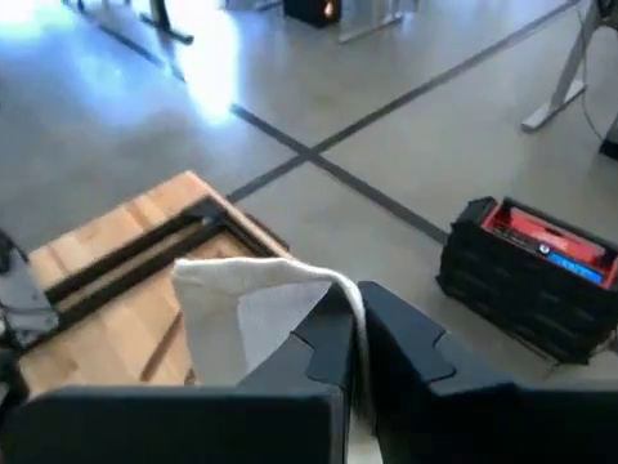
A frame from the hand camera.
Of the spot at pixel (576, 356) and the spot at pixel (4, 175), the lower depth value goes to the spot at pixel (576, 356).
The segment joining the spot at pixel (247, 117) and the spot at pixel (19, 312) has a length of 2.1 m.
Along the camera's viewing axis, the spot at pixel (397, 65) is 2.9 m out.
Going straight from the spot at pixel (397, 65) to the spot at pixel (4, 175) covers 2.5 m.
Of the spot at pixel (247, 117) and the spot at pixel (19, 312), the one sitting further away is the spot at pixel (247, 117).
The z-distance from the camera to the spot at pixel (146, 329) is 0.6 m.
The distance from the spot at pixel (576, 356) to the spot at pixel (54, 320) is 1.4 m.
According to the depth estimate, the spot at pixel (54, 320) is 0.6 m from the camera.
